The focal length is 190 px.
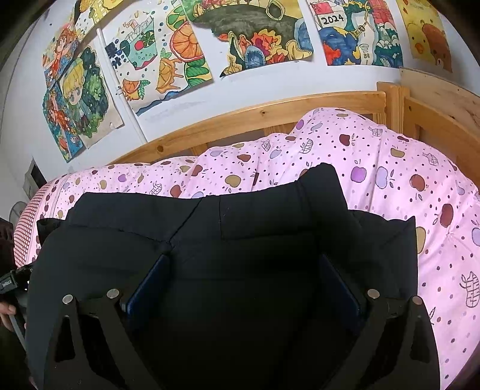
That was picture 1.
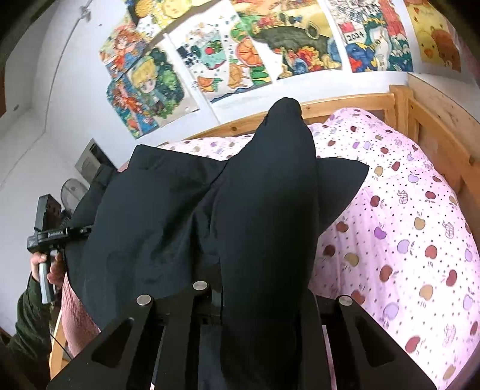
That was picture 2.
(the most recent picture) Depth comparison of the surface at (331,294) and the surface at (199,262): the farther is the surface at (331,294).
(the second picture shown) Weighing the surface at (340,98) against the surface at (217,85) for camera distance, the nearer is the surface at (340,98).
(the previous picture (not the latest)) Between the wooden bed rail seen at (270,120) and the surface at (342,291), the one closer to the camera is the surface at (342,291).
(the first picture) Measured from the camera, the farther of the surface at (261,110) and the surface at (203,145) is the surface at (203,145).
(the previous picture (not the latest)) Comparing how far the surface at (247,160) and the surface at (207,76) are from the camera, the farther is the surface at (207,76).
